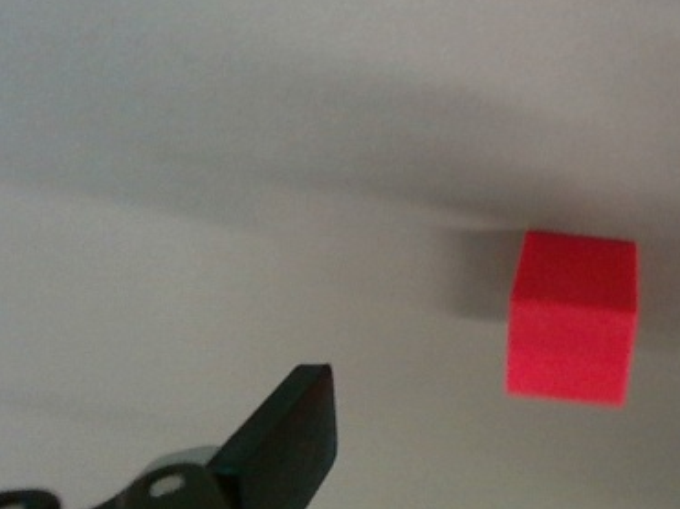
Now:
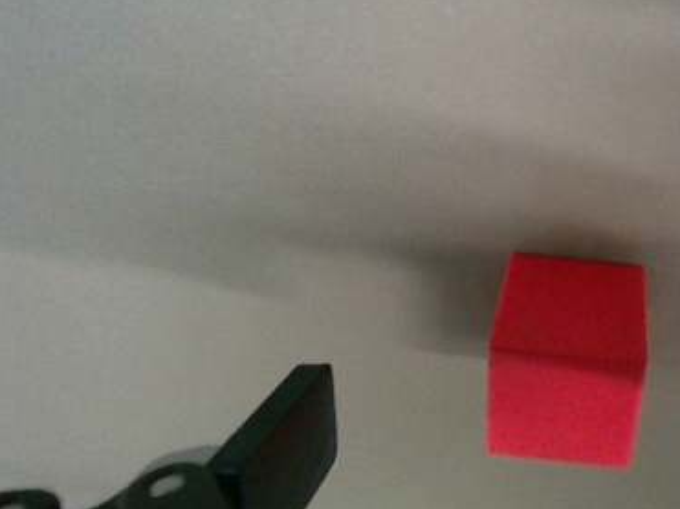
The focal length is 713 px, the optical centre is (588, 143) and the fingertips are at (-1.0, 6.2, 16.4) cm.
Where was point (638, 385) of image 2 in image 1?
[631, 340]
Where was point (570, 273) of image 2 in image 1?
[575, 245]
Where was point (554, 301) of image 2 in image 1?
[562, 266]
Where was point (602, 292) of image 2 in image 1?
[601, 263]
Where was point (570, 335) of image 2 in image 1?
[576, 298]
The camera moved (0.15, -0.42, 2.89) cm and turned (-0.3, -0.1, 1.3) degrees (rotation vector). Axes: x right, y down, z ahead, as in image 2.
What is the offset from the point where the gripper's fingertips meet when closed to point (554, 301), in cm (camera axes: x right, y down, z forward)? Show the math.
Match in image 1: (562, 266)
Lens distortion: small
Without the rotation = (562, 266) rotated by (0.3, 0.1, -1.3) degrees = (566, 263)
Disparity in y = 263 − 301 = -38 px
Pixels from centre = 263 − 143 = 120 px
Depth = (focal length × move down − pixels from centre × move ahead) / disparity = (713 × (-0.42) − 120 × 2.89) / (-38) = (-299.46 − 346.8) / (-38) = -646.26 / (-38) = 17.0 cm
Right of the camera = (x − centre x) × depth / focal length = (554 − 588) × 17.0 / 713 = -0.8 cm
Down from the camera = (y − centre y) × depth / focal length = (301 − 143) × 17.0 / 713 = 3.8 cm
Offset = (right, down, depth) − fingertips = (-0.8, 3.8, 17.0) − (-1.0, 6.2, 16.4) = (0.2, -2.4, 0.6) cm
Between the fingers? no
